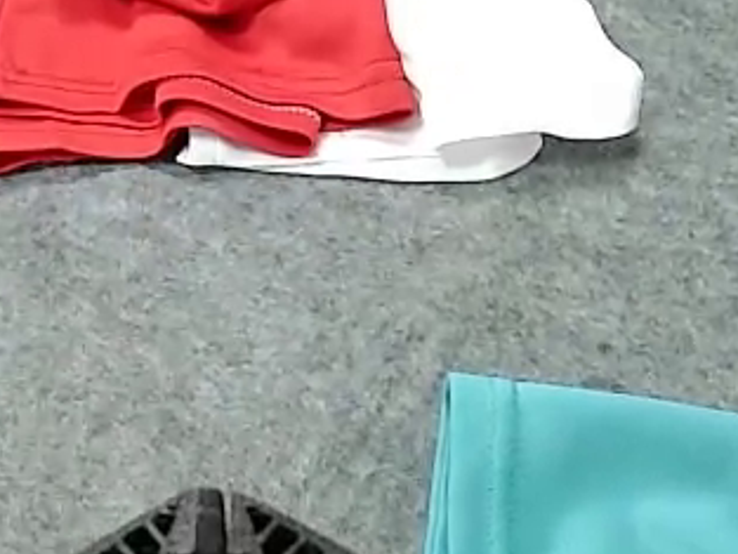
| viewer distance to the spot at pixel x=119, y=378 | 33 cm |
| the spot at pixel x=536, y=154 depth (from camera) | 39 cm |
| the spot at pixel x=687, y=314 distance from lens | 36 cm |
| depth to the spot at pixel x=460, y=130 | 39 cm |
| estimated depth of the spot at pixel x=508, y=255 | 37 cm |
| point-to-point distance the spot at pixel x=687, y=314–the spot at pixel x=508, y=255 | 6 cm |
